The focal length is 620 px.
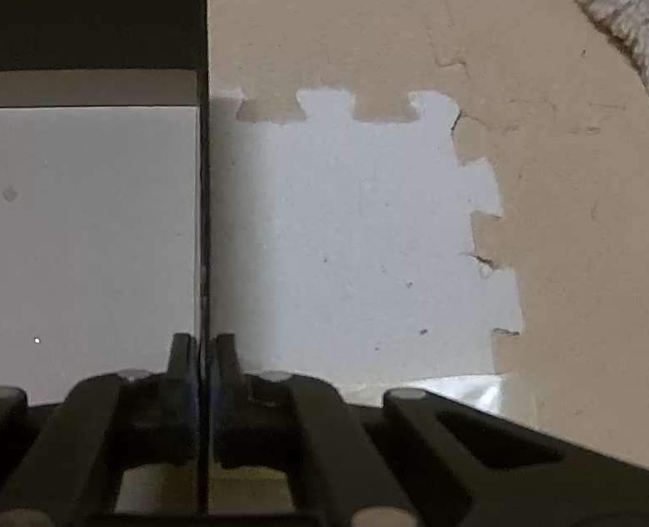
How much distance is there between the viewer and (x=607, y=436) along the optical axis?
0.745 feet

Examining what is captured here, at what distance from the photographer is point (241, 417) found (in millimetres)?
96

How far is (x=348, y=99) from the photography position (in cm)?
25.1

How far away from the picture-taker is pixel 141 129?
22.5 centimetres

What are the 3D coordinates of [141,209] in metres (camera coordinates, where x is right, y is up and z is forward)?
(-0.066, 0.019, 0.216)

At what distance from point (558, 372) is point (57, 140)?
0.215 m

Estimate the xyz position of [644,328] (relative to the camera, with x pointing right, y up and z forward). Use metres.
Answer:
(0.142, -0.031, 0.246)

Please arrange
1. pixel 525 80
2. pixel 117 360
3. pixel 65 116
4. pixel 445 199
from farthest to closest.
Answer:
1. pixel 525 80
2. pixel 445 199
3. pixel 65 116
4. pixel 117 360

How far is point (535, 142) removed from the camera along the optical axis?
264 millimetres

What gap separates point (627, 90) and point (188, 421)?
0.940 ft

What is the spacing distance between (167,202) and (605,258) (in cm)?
18.6

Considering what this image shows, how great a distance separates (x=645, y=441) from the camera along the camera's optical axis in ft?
0.752

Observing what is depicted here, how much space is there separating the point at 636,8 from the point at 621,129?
62 millimetres

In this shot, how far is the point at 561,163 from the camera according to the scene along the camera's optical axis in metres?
0.263

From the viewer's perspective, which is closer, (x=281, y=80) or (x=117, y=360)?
(x=117, y=360)

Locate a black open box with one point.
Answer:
(197, 85)

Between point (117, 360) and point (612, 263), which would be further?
point (612, 263)

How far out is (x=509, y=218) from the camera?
0.814 ft
